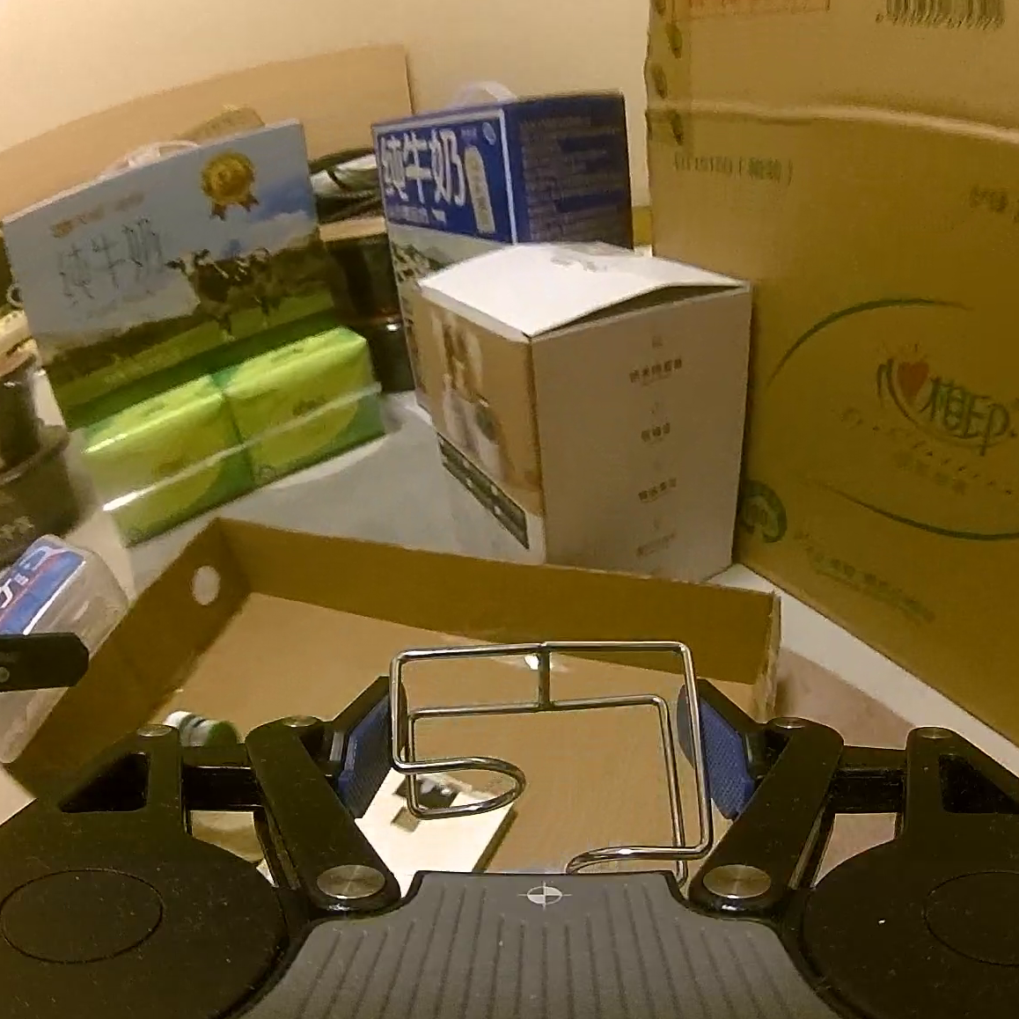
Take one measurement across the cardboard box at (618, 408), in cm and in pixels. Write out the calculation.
True size ≈ 17.5 cm
Edges: (428, 392), (743, 420)
Apparent size = √((743 − 428)² + (420 − 392)²) = 316 px
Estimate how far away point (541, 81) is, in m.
1.143
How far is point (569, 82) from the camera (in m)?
1.089
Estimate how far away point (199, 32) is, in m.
1.104
